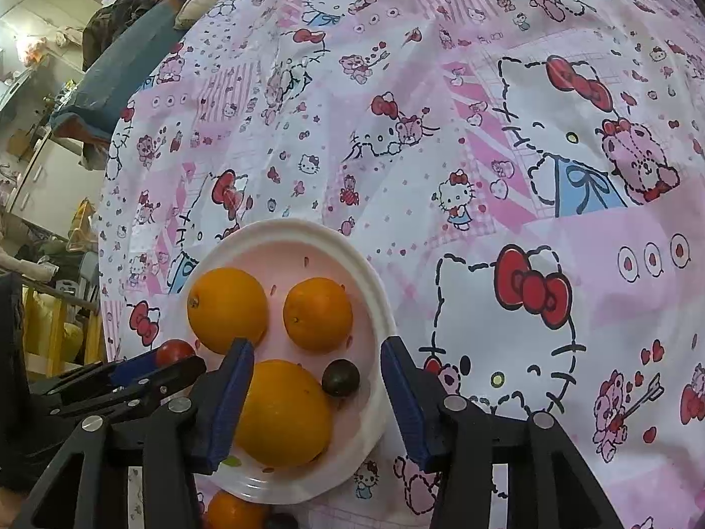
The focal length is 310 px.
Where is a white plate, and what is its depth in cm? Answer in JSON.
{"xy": [282, 252], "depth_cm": 22.7}
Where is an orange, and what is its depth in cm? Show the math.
Pixel: (226, 300)
Edges: (188, 319), (266, 299)
Span in the image = sqrt((266 - 188)**2 + (319 - 299)**2) = 81 px
Physical span ~ 5.6 cm
Distance = focal length * physical span / span in the image = 310 * 5.6 / 81 = 21.4 cm
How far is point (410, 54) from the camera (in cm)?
21.0
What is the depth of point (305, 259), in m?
0.22
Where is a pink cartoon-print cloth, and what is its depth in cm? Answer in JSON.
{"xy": [506, 115], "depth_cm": 16.0}
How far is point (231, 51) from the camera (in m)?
0.39
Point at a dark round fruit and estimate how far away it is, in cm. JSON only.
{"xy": [341, 375], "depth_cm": 16.9}
